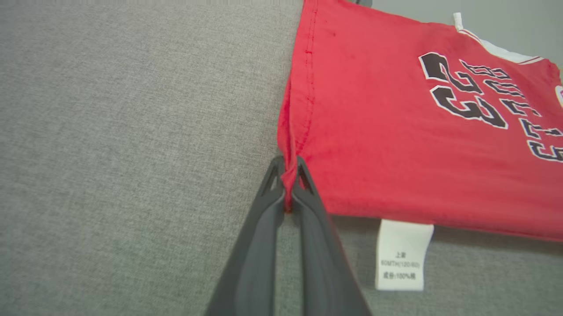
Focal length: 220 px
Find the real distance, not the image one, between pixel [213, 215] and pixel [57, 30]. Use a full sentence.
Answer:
The 3D distance between pixel [213, 215] and pixel [57, 30] comes to 21.0 cm.
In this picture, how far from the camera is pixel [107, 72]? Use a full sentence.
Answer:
The range from the camera to pixel [107, 72] is 14.9 cm.
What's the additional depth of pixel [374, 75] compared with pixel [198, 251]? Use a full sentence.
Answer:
Compared with pixel [198, 251], pixel [374, 75] is farther from the lens by 10.2 cm.
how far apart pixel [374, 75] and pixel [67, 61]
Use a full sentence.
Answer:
Pixel [374, 75] and pixel [67, 61] sit about 25.6 cm from each other.
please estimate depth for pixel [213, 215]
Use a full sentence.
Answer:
Looking through the camera, pixel [213, 215] is about 11.5 cm away.
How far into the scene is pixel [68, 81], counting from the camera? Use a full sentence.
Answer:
The camera's distance to pixel [68, 81] comes out to 14.0 cm.
